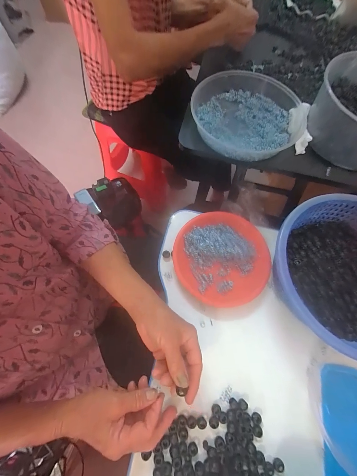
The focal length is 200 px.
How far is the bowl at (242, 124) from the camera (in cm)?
42.8
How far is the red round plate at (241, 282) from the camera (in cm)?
42.1
